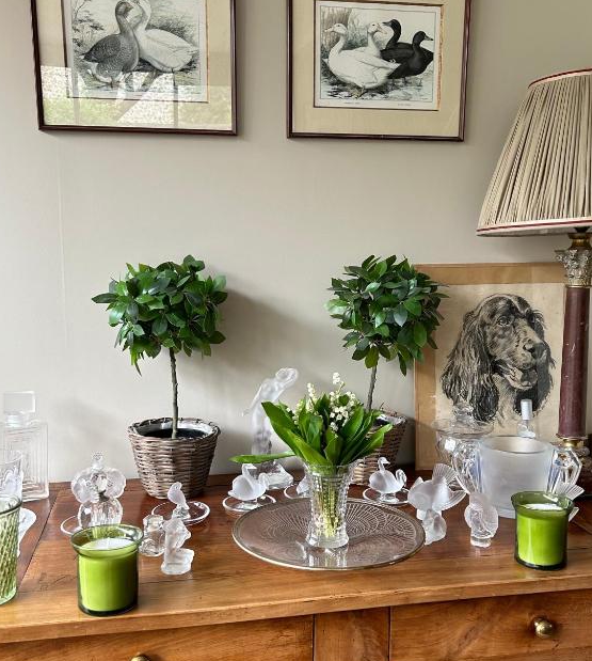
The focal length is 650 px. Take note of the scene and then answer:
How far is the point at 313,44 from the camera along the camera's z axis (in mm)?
1463

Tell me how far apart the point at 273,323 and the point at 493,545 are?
692mm

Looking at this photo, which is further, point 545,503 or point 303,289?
point 303,289

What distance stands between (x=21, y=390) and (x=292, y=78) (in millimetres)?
940

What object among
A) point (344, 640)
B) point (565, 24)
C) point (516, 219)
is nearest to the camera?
point (344, 640)

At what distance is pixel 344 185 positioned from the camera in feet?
5.02

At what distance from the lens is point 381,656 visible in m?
1.08

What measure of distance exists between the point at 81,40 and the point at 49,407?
32.1 inches

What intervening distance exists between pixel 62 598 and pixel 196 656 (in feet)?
0.75

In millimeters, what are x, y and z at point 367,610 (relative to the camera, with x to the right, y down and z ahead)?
(117, 454, 1060)

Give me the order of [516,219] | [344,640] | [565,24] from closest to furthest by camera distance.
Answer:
[344,640] < [516,219] < [565,24]

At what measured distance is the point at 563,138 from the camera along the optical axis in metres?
1.26

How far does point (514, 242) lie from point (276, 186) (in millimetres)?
614

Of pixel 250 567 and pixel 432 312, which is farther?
pixel 432 312

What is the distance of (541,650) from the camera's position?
1117 mm

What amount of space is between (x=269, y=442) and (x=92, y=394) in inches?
16.8

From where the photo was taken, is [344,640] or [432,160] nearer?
[344,640]

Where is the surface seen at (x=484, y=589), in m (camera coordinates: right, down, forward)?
(0.31, 0.42, 1.05)

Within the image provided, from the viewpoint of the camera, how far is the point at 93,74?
141 cm

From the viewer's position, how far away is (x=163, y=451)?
4.45 feet

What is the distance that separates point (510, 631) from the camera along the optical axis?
110cm

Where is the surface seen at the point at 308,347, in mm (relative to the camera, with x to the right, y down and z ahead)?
(32, 41, 1574)

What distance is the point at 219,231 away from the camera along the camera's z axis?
151 cm
